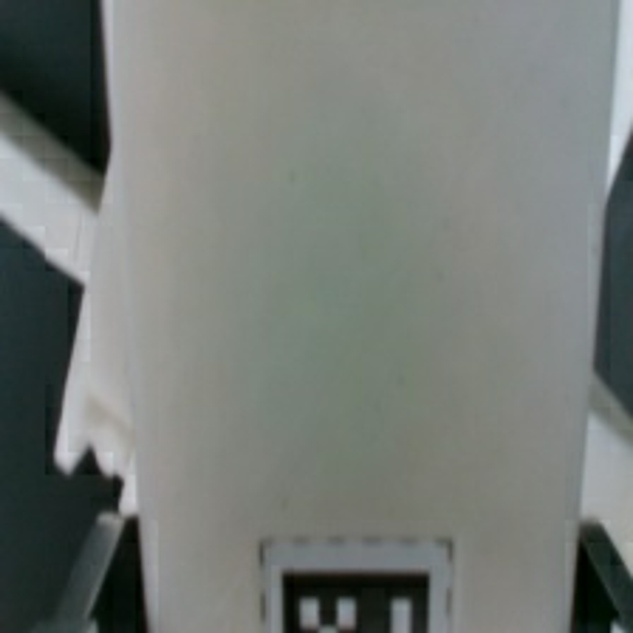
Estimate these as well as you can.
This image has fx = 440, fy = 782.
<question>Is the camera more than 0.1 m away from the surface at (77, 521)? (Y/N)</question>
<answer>Y</answer>
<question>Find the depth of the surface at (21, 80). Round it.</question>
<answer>approx. 0.21 m</answer>
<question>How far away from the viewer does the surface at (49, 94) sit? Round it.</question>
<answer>approx. 0.21 m</answer>
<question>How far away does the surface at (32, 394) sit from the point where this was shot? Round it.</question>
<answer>approx. 0.25 m</answer>
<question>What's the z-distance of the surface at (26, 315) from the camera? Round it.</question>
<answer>approx. 0.24 m</answer>
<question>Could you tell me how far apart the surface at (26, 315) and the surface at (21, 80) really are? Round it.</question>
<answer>approx. 0.07 m</answer>
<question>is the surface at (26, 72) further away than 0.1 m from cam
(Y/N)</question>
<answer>Y</answer>
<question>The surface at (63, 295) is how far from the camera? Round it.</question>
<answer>approx. 0.24 m</answer>
